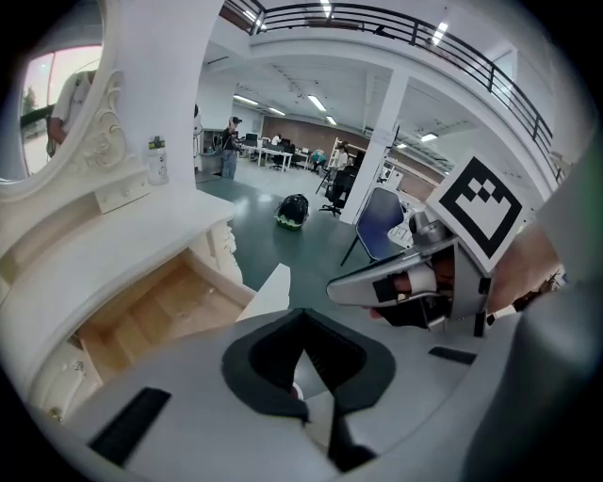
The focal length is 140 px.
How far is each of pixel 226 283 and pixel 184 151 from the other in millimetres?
624

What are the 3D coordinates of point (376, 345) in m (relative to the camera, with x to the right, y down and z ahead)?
(0.037, 0.050, 0.055)

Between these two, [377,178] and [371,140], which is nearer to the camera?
[371,140]

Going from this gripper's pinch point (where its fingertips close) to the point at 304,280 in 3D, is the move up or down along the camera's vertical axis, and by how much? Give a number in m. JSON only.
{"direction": "down", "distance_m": 0.275}

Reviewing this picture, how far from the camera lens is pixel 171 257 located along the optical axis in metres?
0.212

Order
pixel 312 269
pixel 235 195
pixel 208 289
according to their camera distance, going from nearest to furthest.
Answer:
pixel 208 289 < pixel 312 269 < pixel 235 195

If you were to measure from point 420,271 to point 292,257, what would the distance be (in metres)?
1.278

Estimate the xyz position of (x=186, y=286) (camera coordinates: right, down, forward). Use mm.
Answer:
(-277, 111, 281)

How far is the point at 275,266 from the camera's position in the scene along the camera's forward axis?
1.198 m

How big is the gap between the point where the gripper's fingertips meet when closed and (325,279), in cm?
117.0

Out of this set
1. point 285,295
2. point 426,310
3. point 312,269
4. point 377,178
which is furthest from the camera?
point 377,178

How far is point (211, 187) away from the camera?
2246mm

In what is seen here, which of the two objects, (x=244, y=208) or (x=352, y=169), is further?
(x=352, y=169)

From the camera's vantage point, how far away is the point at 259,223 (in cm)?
167.3

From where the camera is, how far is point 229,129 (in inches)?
91.43

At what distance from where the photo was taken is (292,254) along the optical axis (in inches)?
54.35

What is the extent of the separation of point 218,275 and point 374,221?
1.239 m

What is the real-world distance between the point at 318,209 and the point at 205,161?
2.965 m

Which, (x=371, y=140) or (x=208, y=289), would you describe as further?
(x=371, y=140)

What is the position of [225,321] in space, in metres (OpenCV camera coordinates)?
(-0.156, 0.169, 0.253)

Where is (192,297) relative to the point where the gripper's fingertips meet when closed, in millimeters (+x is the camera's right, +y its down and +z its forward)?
(-256, 76, 159)

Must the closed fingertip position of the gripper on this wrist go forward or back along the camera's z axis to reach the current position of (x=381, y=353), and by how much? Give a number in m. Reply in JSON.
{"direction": "back", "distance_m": 0.062}

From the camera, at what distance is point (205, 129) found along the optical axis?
239.4 cm

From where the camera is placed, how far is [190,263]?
0.991 ft

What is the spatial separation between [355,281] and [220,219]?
0.334 m

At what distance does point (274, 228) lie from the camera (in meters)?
1.676

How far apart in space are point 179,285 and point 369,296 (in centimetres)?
39.5
